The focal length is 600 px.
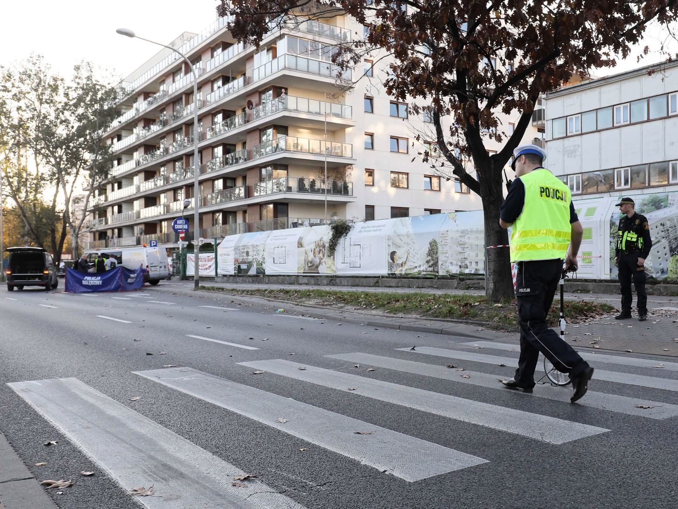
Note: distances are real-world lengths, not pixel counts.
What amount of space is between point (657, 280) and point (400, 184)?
31661 millimetres

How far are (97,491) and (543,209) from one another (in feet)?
13.3

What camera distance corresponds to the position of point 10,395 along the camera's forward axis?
5.62 meters

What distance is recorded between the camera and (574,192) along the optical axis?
34604mm

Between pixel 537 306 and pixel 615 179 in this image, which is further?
pixel 615 179

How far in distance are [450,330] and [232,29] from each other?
22.8 ft

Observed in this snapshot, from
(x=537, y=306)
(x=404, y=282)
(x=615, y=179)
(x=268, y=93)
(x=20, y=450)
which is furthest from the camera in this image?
(x=268, y=93)

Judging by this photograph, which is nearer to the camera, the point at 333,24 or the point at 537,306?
the point at 537,306

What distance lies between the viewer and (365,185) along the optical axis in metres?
45.1

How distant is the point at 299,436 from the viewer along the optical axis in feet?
13.7

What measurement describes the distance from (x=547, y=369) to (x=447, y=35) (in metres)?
8.04

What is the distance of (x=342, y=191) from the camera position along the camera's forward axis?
143 feet

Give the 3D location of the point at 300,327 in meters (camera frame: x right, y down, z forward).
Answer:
(-0.74, 1.40, 11.57)

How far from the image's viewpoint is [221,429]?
14.4ft

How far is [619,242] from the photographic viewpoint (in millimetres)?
10760

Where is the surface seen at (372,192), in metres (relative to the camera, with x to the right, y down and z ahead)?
(2.55, -4.73, 45.59)

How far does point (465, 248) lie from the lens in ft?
67.0

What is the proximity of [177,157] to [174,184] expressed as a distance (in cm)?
289

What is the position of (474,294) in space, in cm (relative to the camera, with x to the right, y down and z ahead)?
(327, 97, 1460)

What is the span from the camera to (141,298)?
21.9 metres

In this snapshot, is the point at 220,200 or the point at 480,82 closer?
the point at 480,82

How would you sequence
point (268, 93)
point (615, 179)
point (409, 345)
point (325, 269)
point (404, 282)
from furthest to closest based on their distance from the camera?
1. point (268, 93)
2. point (615, 179)
3. point (325, 269)
4. point (404, 282)
5. point (409, 345)

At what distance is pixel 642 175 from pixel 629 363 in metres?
28.6
